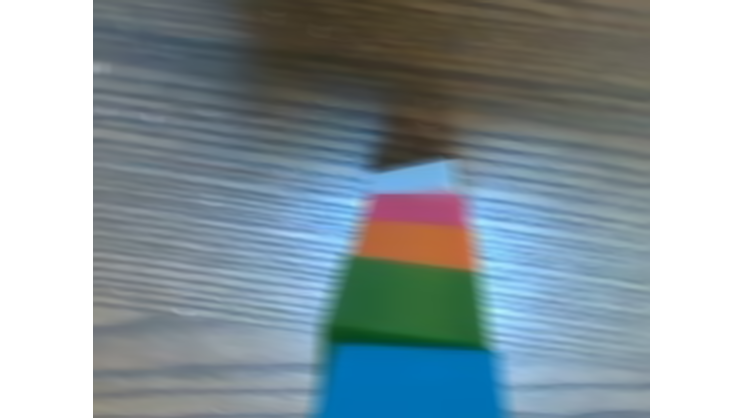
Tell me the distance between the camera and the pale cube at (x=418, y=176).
Along the camera's viewing axis, the pale cube at (x=418, y=176) is 190 mm out.
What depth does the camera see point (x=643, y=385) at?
From where the picture was taken, point (x=643, y=385) is about 210 mm away.
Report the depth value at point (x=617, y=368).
Point (x=617, y=368) appears at a camera distance of 208 mm.
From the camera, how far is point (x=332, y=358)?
The estimated depth of point (x=332, y=358) from the camera is 104 mm.
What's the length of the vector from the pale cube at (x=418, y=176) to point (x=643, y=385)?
The distance from the pale cube at (x=418, y=176) to point (x=643, y=385) is 107 mm.
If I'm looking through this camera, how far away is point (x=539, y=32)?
The depth of point (x=539, y=32) is 178 mm.
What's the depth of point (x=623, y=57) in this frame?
The camera's distance to point (x=623, y=57) comes out to 179 mm.
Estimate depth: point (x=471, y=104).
Along the camera's viewing axis, point (x=471, y=104) is 186 mm out.
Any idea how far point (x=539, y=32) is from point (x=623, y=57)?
Between point (x=539, y=32) and point (x=623, y=57), the distance is 25 mm.
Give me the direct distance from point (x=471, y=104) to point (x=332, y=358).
Measured point to point, point (x=471, y=104) and point (x=332, y=358) are 104 mm apart.
